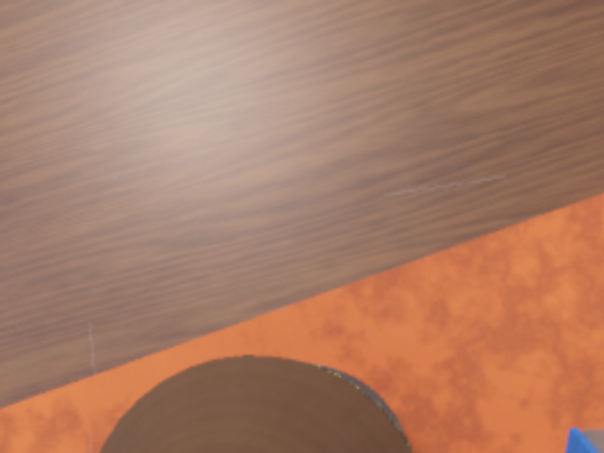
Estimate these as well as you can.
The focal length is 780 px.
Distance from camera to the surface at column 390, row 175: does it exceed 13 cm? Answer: Yep.
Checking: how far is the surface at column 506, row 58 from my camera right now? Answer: 28 cm.
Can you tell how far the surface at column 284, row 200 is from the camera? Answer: 28 cm.
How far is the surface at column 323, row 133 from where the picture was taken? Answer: 28 cm.
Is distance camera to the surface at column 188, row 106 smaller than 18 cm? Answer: Nope.
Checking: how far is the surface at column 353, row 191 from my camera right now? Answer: 28 cm.
